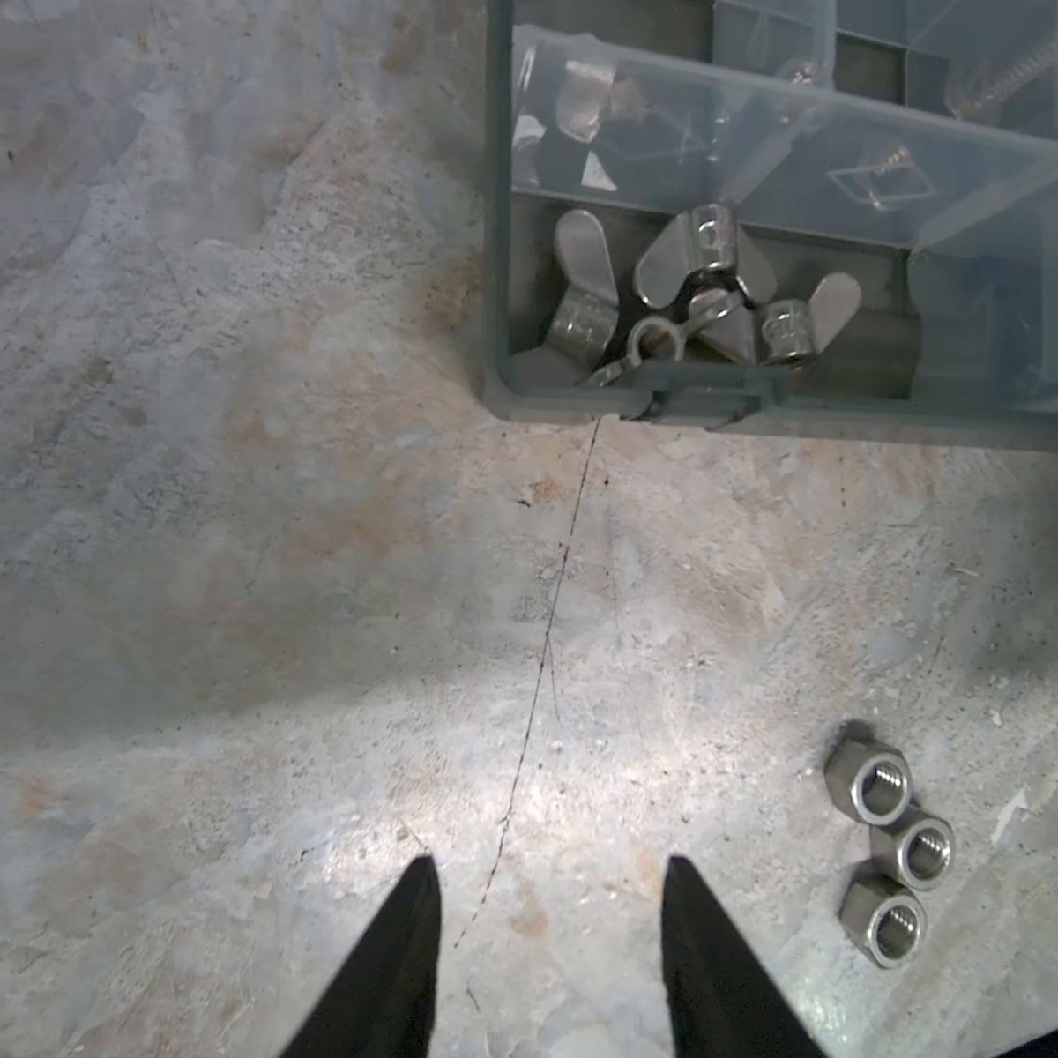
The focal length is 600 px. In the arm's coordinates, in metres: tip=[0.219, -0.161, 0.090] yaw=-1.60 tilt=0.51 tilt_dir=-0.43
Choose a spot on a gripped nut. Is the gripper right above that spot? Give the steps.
Gripped nut: at (870, 784)
Going straight down, the gripper lands at: (482, 724)
Offset right in the picture ≈ 0.132 m
Offset up in the picture ≈ -0.026 m
Picture right, in the arm's axes = (cos(yaw), sin(yaw)) = (cos(-1.60), sin(-1.60)) = (-0.029, -1.000)
Picture up, in the arm's axes = (-sin(yaw), cos(yaw)) = (1.000, -0.029)
Move = offset right × picture right + offset up × picture up = 0.132 × (-0.029, -1.000) + (-0.026) × (1.000, -0.029) = (-0.030, -0.131) m
New position = tip + move = (0.219, -0.161) + (-0.030, -0.131) = (0.189, -0.292) m
Length of the move = √((-0.030)² + (-0.131)²) = 0.134 m
Lined up (within 0.02 m)? 0.134 ≥ 0.02, so no
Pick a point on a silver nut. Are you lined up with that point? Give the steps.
Silver nut: at (882, 916)
Going straight down, the gripper lands at: (482, 724)
Offset right in the picture ≈ 0.136 m
Offset up in the picture ≈ -0.069 m
Picture right, in the arm's axes = (cos(yaw), sin(yaw)) = (cos(-1.60), sin(-1.60)) = (-0.029, -1.000)
Picture up, in the arm's axes = (-sin(yaw), cos(yaw)) = (1.000, -0.029)
Move = offset right × picture right + offset up × picture up = 0.136 × (-0.029, -1.000) + (-0.069) × (1.000, -0.029) = (-0.073, -0.134) m
New position = tip + move = (0.219, -0.161) + (-0.073, -0.134) = (0.146, -0.295) m
Length of the move = √((-0.073)² + (-0.134)²) = 0.153 m
Lined up (within 0.02 m)? 0.153 ≥ 0.02, so no
